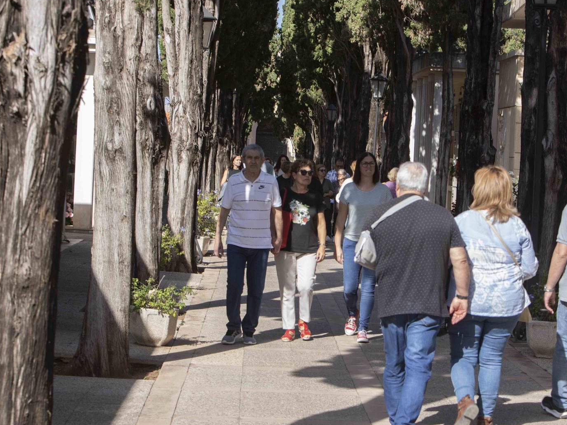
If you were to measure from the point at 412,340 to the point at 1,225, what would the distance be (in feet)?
9.89

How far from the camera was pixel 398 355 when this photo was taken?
6.04 m

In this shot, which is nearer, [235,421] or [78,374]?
[235,421]

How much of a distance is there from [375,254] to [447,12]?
1632 cm

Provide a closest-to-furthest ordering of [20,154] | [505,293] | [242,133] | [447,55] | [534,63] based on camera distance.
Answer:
[20,154] → [505,293] → [534,63] → [447,55] → [242,133]

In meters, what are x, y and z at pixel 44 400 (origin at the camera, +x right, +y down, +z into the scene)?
(-0.96, 0.75, 3.92)

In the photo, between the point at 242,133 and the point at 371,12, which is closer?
the point at 371,12

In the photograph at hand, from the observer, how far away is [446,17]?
21408 millimetres

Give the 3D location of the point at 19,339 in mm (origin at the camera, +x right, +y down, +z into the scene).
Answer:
(-1006, 486, 3737)

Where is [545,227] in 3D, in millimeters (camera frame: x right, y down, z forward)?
(3012, 173, 11038)

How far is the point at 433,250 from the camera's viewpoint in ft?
19.1

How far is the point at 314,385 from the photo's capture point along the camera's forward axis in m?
7.69

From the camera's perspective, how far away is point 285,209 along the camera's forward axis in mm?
9701

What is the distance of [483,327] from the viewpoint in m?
6.17

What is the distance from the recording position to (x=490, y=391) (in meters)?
6.20

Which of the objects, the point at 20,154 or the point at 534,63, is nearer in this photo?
the point at 20,154

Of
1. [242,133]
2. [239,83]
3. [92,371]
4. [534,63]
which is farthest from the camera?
[242,133]

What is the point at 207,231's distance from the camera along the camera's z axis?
71.5 feet

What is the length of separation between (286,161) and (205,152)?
12.7m

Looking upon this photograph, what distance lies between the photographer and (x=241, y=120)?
1887 inches

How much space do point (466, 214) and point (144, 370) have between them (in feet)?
11.2

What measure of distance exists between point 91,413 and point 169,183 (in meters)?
10.6

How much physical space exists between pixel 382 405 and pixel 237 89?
2803 cm
